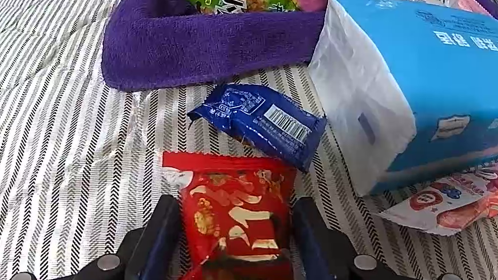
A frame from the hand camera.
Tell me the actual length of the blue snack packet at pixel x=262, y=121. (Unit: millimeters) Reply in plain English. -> Based on the photo, the length of the blue snack packet at pixel x=262, y=121 is estimated at 56 mm.
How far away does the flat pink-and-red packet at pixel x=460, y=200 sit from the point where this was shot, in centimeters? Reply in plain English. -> From where the picture was taken, the flat pink-and-red packet at pixel x=460, y=200 is about 9.6 cm away.
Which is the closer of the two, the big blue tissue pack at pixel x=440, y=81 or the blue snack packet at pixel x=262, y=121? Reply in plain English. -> The nearer to the camera, of the big blue tissue pack at pixel x=440, y=81 and the blue snack packet at pixel x=262, y=121, is the big blue tissue pack.
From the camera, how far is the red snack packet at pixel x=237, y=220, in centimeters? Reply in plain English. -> The estimated depth of the red snack packet at pixel x=237, y=220 from the camera is 9.6 cm.
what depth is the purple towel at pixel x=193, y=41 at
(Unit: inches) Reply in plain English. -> The purple towel at pixel x=193, y=41 has a depth from the camera of 6.0 in.
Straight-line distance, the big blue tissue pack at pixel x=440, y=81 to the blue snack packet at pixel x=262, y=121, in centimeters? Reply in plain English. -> The distance of the big blue tissue pack at pixel x=440, y=81 from the blue snack packet at pixel x=262, y=121 is about 7.5 cm.
